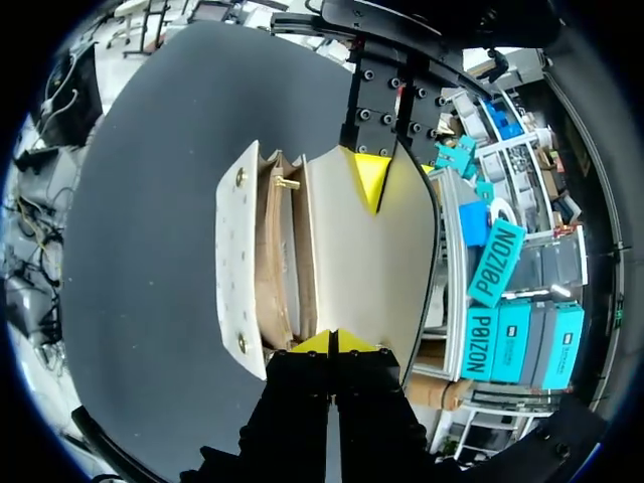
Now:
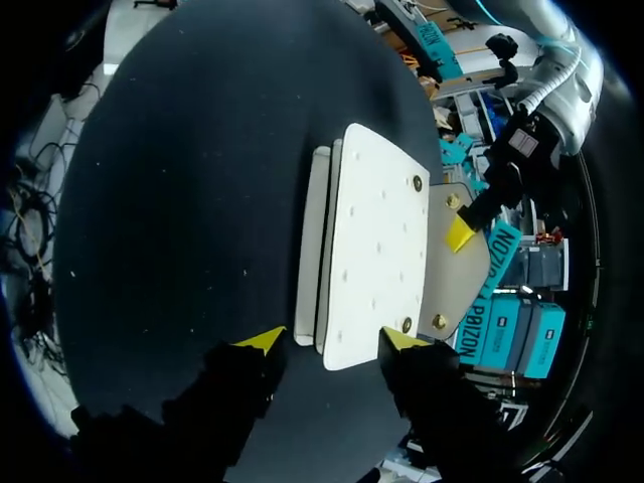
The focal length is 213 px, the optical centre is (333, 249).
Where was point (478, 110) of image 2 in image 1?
[478, 109]
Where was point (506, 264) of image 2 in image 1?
[510, 266]
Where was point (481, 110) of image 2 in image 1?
[481, 108]
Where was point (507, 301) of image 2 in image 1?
[516, 307]
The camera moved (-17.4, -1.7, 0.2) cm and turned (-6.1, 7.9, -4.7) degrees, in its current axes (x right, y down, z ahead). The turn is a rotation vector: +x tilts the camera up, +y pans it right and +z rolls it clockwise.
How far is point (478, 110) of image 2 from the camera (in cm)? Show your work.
In image 1: (478, 109)
Lens distortion: too large to triangulate
Estimated depth: about 216.0 cm
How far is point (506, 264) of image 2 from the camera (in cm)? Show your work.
In image 1: (510, 266)
Lens distortion: too large to triangulate
Estimated depth: about 71.2 cm
